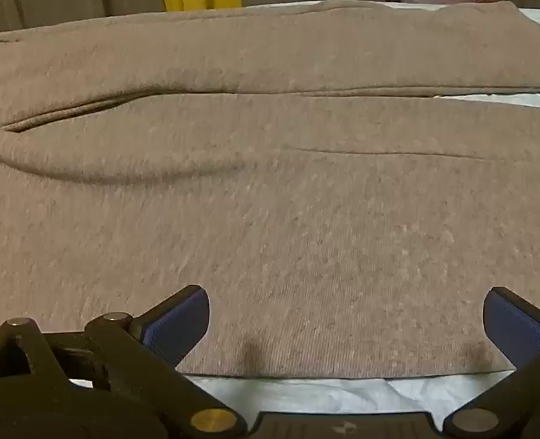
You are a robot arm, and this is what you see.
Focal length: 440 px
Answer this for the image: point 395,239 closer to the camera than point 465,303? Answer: no
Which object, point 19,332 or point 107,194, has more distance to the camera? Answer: point 107,194
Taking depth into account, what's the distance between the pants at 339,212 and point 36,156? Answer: 22.8 centimeters
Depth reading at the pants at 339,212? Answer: 25.4 centimeters
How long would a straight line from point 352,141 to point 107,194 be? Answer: 16.6 centimeters
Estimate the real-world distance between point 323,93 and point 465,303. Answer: 20.3 centimeters
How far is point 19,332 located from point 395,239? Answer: 19.8 centimeters
